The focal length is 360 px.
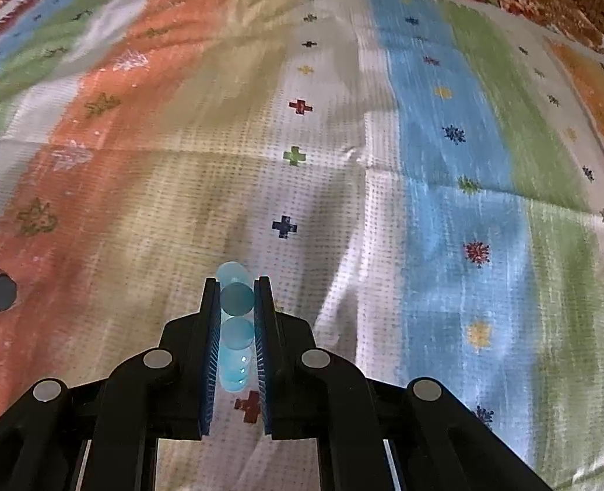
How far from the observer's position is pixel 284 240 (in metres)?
0.235

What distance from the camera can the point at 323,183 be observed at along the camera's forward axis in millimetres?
255

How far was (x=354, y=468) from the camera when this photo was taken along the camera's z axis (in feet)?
0.177

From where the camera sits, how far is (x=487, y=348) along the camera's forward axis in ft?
0.691

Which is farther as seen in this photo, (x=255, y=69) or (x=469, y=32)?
(x=469, y=32)

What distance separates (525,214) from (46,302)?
1.218 ft

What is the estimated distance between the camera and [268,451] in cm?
17.1

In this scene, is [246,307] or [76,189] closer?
[246,307]

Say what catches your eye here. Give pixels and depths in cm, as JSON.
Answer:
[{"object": "blue beads", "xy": [235, 300], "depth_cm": 12.4}]

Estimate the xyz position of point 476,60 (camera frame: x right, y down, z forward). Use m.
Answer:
(0.230, -0.220, 0.370)

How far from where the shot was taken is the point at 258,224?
0.779 feet

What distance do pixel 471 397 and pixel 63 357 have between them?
0.255 metres

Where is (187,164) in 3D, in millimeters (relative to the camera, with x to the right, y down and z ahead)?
(-86, -60, 255)

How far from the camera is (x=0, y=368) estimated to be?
165mm

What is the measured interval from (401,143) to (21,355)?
32.3cm

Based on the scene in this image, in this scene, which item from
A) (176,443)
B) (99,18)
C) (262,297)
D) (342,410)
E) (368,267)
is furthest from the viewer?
(99,18)

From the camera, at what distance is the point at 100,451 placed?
49 mm

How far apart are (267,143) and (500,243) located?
19.8 cm
